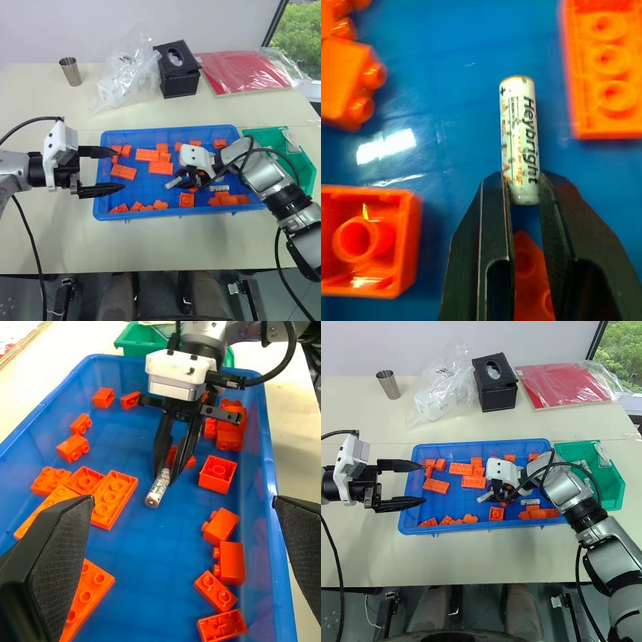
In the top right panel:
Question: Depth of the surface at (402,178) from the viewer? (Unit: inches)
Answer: The depth is 4.4 inches.

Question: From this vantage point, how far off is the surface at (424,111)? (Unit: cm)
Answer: Its depth is about 12.0 centimetres.

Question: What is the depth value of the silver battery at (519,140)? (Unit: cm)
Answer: Close to 9.9 centimetres.

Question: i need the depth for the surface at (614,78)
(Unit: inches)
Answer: Its depth is about 4.1 inches.

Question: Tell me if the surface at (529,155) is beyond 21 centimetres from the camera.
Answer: No.

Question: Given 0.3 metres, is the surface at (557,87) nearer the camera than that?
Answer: Yes.

